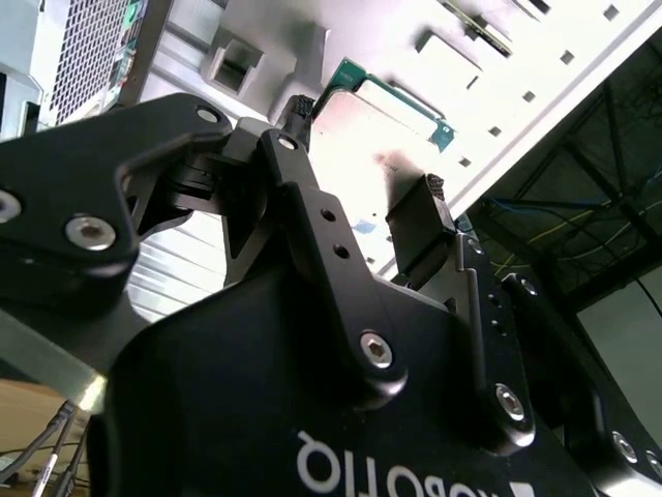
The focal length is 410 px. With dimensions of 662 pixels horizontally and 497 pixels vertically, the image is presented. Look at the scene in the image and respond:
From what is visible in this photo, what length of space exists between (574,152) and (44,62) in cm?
140.3

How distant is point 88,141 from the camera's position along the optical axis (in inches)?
3.06

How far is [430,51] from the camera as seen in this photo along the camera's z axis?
331mm

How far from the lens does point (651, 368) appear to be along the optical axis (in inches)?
44.57

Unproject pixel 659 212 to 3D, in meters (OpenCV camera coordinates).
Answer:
(1.157, -0.120, 1.417)

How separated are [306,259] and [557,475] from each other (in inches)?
2.61

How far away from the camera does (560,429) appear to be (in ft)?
0.330

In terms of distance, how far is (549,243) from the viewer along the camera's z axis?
5.039 ft

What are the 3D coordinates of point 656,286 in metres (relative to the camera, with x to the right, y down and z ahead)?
(0.931, 0.111, 1.151)

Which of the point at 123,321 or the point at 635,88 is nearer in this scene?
the point at 123,321

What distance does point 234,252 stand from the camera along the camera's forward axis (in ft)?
0.379

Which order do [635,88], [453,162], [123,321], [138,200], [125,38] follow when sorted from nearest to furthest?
[123,321] → [138,200] → [125,38] → [453,162] → [635,88]

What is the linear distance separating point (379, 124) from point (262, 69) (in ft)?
0.786

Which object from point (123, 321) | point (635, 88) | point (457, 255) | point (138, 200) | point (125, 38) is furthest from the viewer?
point (635, 88)

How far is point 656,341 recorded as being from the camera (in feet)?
3.717

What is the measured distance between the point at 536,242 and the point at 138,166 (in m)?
1.665

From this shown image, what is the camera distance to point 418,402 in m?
0.076

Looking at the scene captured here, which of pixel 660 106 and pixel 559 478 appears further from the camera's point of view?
pixel 660 106

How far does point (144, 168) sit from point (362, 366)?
0.059 m

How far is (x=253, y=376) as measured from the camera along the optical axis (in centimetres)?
6.4

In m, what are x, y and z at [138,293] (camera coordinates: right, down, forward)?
(-0.255, 0.062, 0.545)

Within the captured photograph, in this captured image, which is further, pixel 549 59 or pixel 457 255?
pixel 549 59
